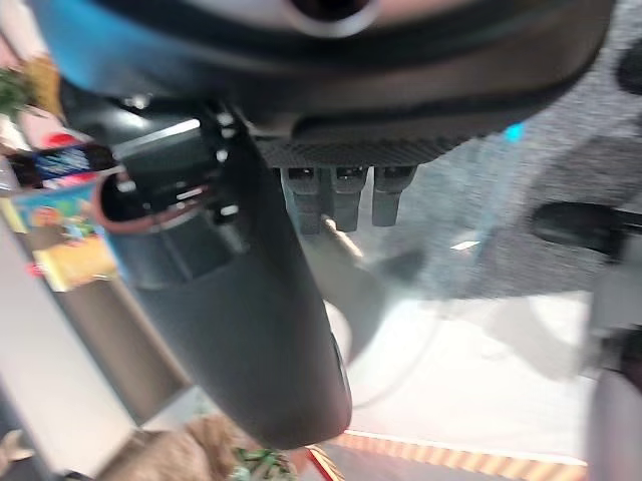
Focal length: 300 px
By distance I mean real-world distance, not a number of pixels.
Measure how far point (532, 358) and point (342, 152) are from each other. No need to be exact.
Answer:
Roughly 81 cm
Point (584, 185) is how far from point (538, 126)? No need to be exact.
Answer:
Roughly 12 cm
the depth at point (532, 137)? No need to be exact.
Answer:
Roughly 52 cm
